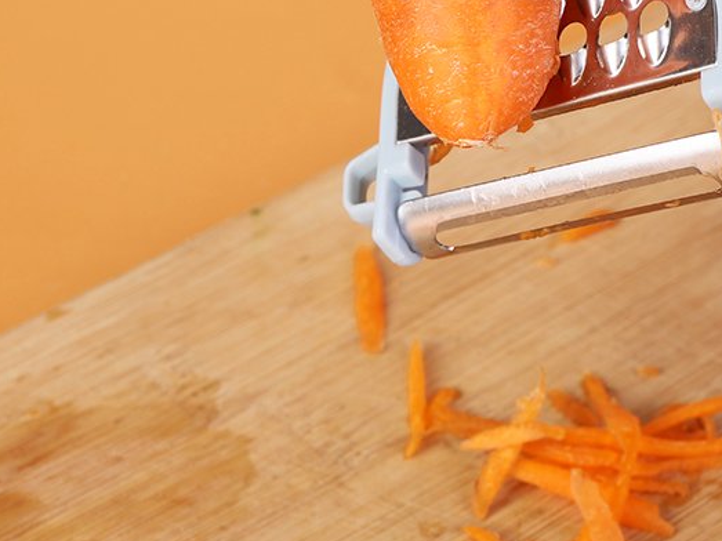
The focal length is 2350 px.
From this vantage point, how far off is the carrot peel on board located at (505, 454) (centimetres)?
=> Approximately 45.3 cm
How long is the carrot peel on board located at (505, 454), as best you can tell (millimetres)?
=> Approximately 30 mm
